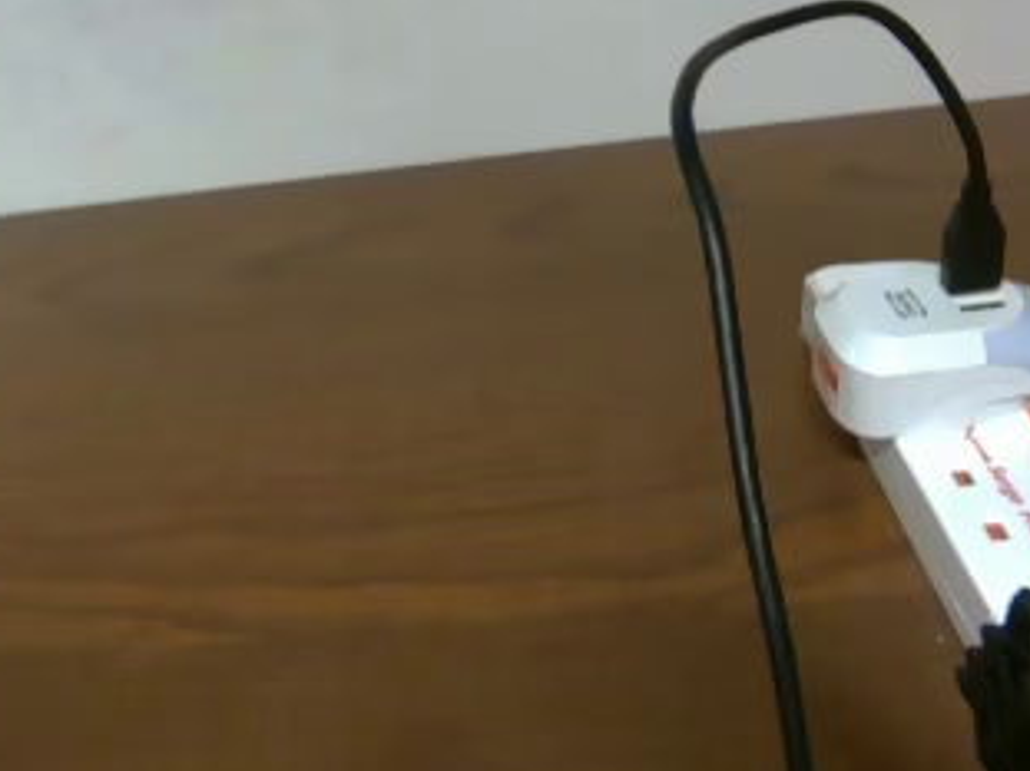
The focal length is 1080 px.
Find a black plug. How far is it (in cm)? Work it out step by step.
Location: (972, 259)
Edge pixels: (973, 180), (973, 292)
Size in the image = 292 - 180 = 112 px
True size ≈ 3.5 cm
Distance from the camera = focal length · true size / size in the image = 1080 · 3.5 / 112 = 33.8 cm
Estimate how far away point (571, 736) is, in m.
0.28
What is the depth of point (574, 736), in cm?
28.1
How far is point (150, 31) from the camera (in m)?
0.59
